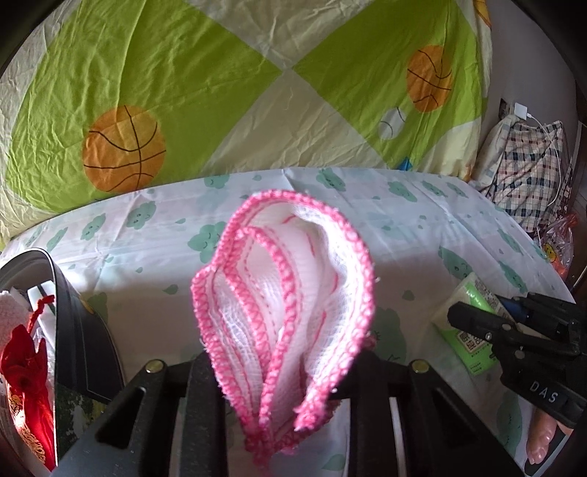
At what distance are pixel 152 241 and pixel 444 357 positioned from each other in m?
0.30

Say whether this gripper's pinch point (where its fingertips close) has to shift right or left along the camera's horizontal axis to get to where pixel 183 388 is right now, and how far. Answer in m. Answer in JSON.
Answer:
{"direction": "left", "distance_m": 0.039}

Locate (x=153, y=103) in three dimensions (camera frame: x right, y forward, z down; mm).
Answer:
(-176, 209, -195)

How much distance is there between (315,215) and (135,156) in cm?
32.5

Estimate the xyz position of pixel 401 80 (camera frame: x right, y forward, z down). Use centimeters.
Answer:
(20.5, 27.6, -30.7)

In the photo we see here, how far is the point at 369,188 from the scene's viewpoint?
0.33 metres

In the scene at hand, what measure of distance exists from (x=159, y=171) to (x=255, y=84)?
0.19m

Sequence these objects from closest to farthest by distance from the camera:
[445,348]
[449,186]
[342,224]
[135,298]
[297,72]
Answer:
[342,224] < [445,348] < [135,298] < [297,72] < [449,186]

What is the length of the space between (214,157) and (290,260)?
1.023 feet

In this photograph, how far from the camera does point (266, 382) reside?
6.2cm

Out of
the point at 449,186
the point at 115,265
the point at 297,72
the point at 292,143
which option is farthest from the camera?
the point at 449,186

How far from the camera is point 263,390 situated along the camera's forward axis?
0.199ft

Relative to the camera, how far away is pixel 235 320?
0.225ft

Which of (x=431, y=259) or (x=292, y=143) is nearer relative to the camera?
(x=431, y=259)

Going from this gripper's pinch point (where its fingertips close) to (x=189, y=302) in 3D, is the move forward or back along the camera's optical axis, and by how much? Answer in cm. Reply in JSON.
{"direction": "forward", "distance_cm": 3.5}

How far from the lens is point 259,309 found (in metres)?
0.07

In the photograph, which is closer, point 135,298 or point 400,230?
point 135,298

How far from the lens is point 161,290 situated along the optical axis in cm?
17.2

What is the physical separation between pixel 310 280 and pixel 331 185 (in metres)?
0.28

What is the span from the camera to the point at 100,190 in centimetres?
26.6

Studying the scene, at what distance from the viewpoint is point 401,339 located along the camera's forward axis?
0.14 meters

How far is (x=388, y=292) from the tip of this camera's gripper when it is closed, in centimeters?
9.9

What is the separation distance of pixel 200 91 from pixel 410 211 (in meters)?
0.33

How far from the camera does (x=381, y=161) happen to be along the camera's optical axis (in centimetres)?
39.1

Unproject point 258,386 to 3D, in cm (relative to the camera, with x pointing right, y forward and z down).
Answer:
(-0.9, 6.3, 4.4)

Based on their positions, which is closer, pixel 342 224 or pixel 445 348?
pixel 342 224

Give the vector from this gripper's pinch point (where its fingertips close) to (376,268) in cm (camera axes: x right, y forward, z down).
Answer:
(8.4, 6.7, -1.8)
